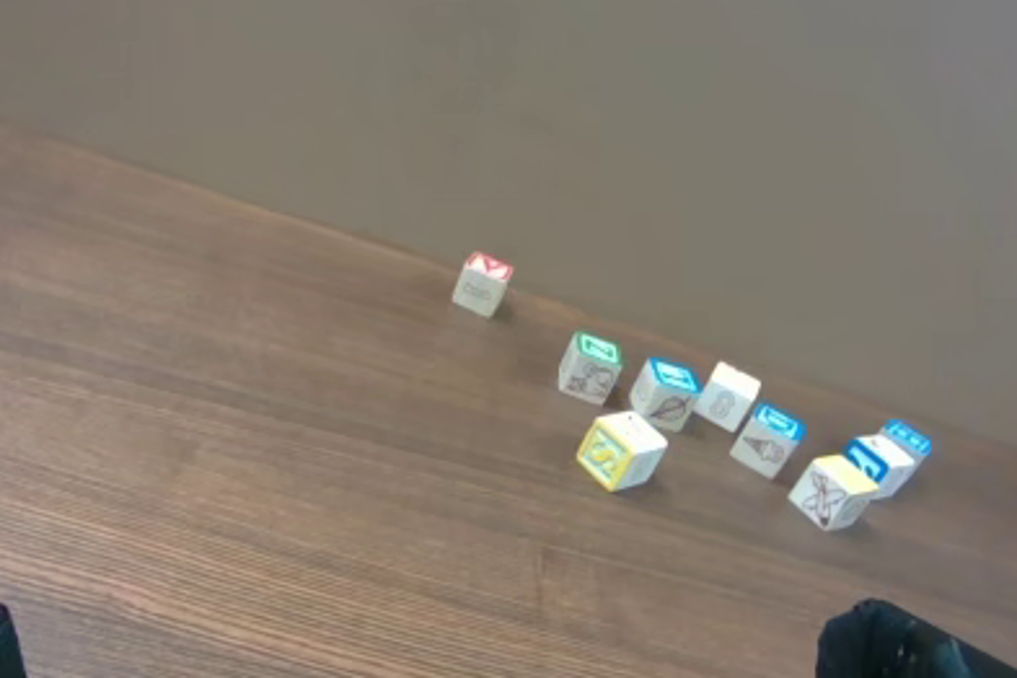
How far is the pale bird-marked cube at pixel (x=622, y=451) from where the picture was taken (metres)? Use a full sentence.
Relative to the camera, the pale bird-marked cube at pixel (x=622, y=451) sits at a depth of 0.436 metres.
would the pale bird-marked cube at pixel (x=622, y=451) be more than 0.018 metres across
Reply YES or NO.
YES.
